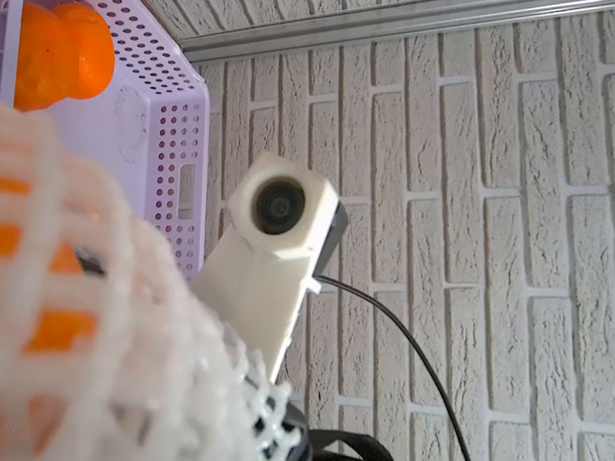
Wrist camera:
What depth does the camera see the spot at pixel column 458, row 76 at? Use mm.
roughly 684 mm
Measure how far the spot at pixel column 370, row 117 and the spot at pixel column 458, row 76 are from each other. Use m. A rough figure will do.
roughly 0.12 m
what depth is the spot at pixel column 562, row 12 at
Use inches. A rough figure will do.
roughly 26 in
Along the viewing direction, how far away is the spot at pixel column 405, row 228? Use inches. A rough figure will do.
roughly 26 in
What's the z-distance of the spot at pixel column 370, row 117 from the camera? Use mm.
roughly 694 mm
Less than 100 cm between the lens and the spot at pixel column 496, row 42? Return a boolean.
true
